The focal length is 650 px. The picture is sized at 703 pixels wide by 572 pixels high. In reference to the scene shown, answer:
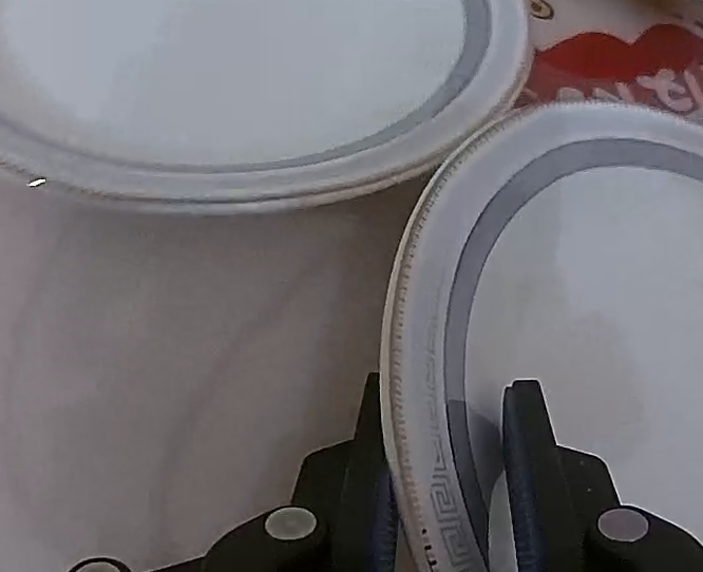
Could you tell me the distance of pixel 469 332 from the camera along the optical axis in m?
0.132

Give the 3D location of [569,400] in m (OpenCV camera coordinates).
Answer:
(0.047, 0.026, 0.142)

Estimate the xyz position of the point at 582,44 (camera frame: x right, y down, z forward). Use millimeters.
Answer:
(86, -91, 233)

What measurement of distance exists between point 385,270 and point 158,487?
0.073 m

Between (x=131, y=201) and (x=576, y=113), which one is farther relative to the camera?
(x=576, y=113)

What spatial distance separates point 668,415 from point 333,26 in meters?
0.145

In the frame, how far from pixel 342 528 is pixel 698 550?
4.5cm

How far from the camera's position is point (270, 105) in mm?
171

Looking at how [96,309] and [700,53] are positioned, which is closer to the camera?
[96,309]

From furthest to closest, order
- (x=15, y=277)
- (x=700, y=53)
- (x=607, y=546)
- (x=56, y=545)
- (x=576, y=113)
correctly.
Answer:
(x=700, y=53) → (x=576, y=113) → (x=15, y=277) → (x=56, y=545) → (x=607, y=546)

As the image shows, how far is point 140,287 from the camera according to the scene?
140 mm

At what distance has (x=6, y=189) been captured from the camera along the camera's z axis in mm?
141

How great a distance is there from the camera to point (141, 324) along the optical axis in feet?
0.448

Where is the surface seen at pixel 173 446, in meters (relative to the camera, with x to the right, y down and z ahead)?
(-0.035, 0.031, 0.126)

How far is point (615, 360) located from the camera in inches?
5.98

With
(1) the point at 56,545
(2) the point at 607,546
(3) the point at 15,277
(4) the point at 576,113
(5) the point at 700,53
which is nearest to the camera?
(2) the point at 607,546

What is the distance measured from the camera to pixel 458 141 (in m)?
0.163

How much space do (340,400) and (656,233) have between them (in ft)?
0.319

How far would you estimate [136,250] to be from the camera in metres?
0.144

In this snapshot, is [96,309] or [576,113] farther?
[576,113]

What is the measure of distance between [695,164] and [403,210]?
90 mm

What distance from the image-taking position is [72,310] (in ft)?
0.438

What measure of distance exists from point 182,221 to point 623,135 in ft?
0.388
